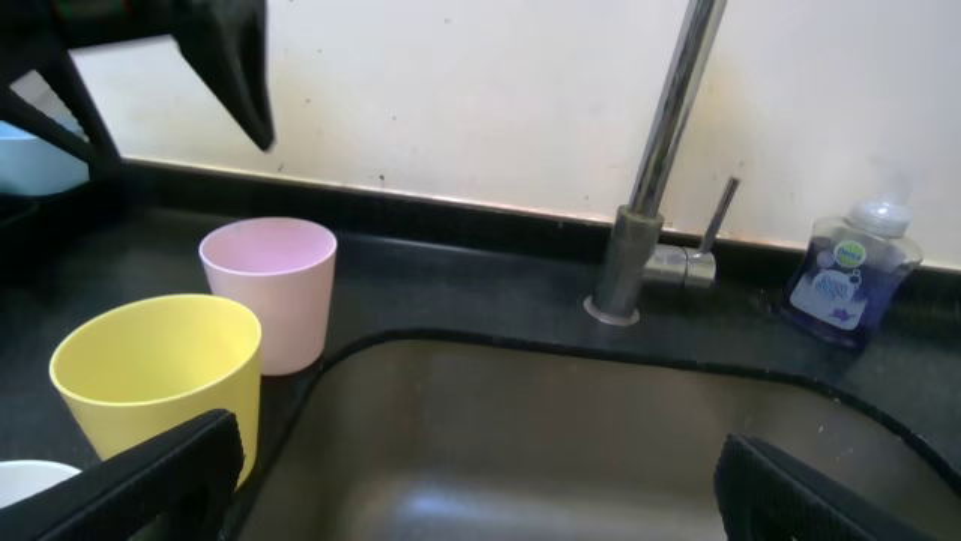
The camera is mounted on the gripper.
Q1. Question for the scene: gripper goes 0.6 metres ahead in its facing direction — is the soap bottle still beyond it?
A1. no

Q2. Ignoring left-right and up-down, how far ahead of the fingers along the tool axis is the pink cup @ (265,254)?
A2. about 0.182 metres

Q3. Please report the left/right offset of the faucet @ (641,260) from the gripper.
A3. 0.101 metres right

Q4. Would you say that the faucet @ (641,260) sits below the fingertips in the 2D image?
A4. no

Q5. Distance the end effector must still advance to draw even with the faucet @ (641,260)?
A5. about 0.240 metres

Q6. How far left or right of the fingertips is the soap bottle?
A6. 0.267 metres right

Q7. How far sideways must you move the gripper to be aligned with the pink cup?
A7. 0.144 metres left

